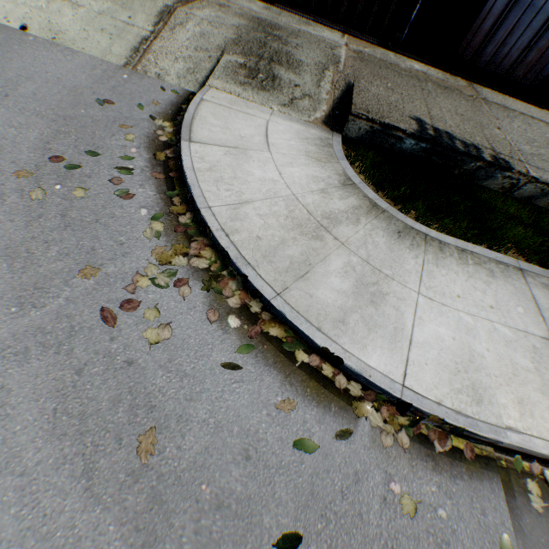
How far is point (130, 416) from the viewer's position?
2.28 meters

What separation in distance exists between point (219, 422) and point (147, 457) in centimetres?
58

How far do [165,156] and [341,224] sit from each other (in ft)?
9.69

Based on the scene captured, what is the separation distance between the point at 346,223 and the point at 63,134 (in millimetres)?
4436

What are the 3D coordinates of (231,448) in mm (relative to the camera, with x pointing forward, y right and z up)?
(2318, -366, -1467)

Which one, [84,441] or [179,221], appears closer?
[84,441]

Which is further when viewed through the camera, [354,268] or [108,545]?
[354,268]

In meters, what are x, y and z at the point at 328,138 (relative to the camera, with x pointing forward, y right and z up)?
(5.58, 1.11, 2.76)

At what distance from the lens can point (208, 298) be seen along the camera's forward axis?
308 cm

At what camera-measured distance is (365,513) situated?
89.6 inches

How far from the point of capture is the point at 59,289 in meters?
2.75

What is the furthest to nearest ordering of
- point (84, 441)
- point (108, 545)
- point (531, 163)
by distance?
point (531, 163) > point (84, 441) > point (108, 545)

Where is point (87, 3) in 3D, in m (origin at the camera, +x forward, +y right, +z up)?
(6.12, -4.16, 6.05)

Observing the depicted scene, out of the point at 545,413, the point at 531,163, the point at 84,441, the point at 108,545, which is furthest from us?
the point at 531,163

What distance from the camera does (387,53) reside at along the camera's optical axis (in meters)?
8.89

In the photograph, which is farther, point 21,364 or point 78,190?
point 78,190

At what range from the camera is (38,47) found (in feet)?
17.6

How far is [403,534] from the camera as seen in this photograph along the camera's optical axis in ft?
7.39

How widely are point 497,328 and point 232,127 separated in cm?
516

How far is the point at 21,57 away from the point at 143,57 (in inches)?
84.2

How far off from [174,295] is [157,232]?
3.07 feet

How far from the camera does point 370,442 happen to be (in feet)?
8.54

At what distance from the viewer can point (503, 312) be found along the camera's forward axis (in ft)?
12.4
